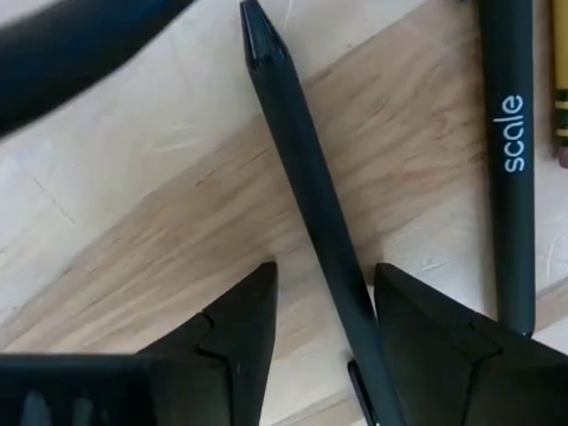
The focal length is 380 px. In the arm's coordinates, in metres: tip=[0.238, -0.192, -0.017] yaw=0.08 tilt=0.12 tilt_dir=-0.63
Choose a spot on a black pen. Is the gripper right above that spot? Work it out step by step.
Black pen: pixel (314, 213)
Going straight down, the gripper lands at: (328, 283)
Gap right in the picture ≈ -0.006 m
Gap up in the picture ≈ 0.025 m
Picture right, in the arm's axes = (cos(yaw), sin(yaw)) = (cos(0.08), sin(0.08)) = (0.997, 0.080)
Picture up, in the arm's axes = (-sin(yaw), cos(yaw)) = (-0.080, 0.997)
Move = gap right × picture right + gap up × picture up = -0.006 × (0.997, 0.080) + 0.025 × (-0.080, 0.997) = (-0.008, 0.024) m
Goal = tip + move = (0.238, -0.192) + (-0.008, 0.024) = (0.230, -0.168) m
Distance to move = √((-0.008)² + 0.024²) = 0.025 m
Lined up (within 0.02 m)? 0.025 ≥ 0.02, so no
